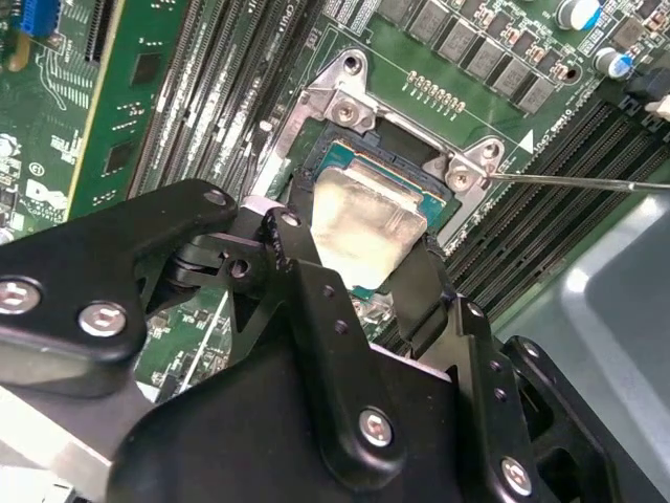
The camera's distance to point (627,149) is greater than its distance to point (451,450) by 2.6 inches.
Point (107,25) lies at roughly 4.6 inches from the camera.
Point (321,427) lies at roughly 2.5 inches from the camera.
